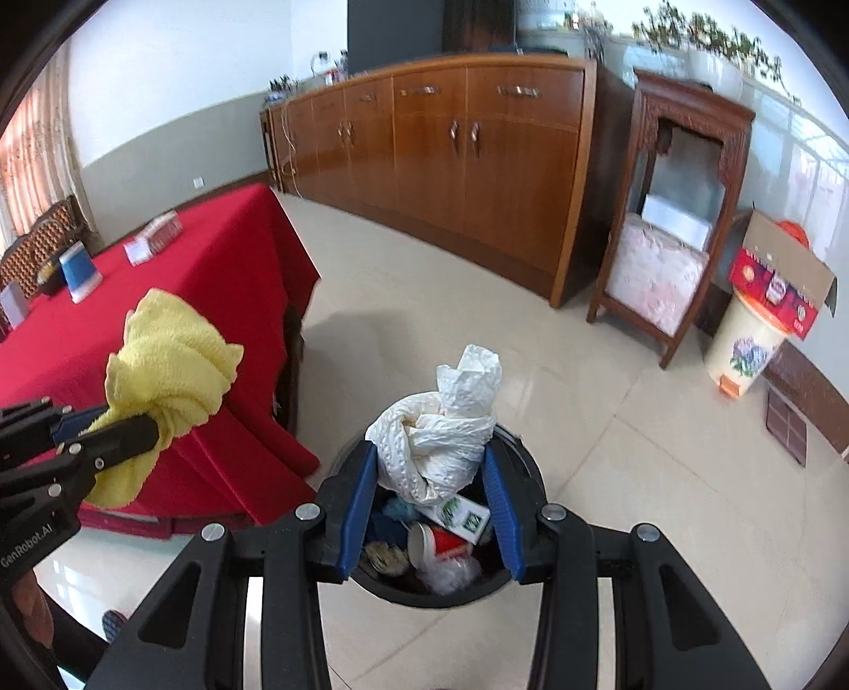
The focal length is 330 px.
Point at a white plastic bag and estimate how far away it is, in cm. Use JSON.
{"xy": [429, 439], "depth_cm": 11.1}
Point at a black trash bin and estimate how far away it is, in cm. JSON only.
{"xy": [496, 578], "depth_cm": 25.7}
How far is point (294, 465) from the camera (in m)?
0.374
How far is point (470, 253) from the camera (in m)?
1.140
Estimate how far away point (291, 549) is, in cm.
6.3
